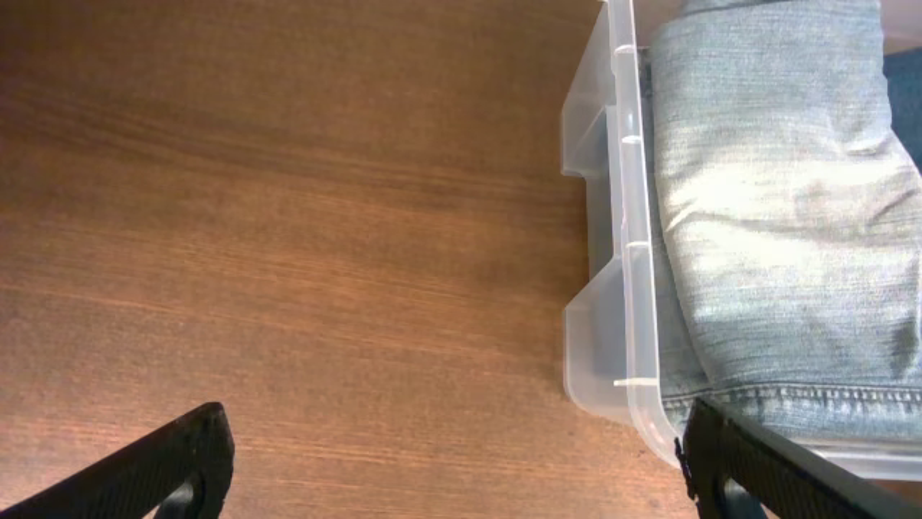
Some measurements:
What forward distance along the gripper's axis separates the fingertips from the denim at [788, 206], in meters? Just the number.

0.160

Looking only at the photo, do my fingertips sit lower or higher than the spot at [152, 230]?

lower

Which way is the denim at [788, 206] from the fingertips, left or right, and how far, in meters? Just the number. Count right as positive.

+0.171

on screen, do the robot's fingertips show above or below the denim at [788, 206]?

below

